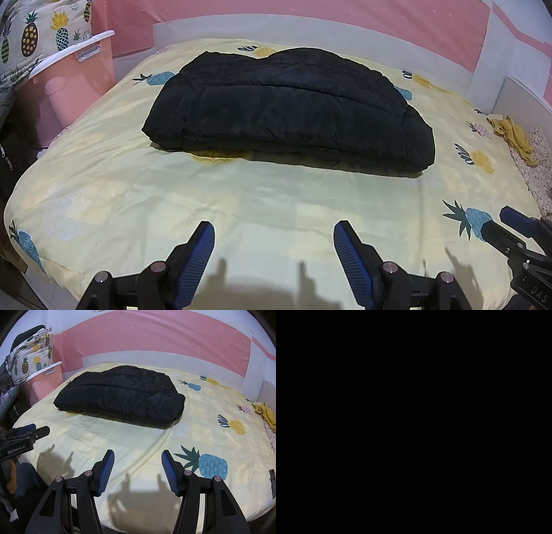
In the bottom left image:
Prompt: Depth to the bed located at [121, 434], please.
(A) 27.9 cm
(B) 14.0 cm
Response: A

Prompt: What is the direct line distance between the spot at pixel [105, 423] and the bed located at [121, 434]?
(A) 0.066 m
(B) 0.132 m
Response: A

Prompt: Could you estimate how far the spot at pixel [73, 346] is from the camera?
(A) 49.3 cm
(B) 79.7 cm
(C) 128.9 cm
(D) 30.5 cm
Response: B

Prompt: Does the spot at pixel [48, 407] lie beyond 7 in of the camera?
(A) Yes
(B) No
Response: A

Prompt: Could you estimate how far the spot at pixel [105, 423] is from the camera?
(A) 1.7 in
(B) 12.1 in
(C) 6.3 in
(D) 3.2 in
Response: B

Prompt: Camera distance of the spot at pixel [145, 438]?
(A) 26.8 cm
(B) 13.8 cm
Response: A

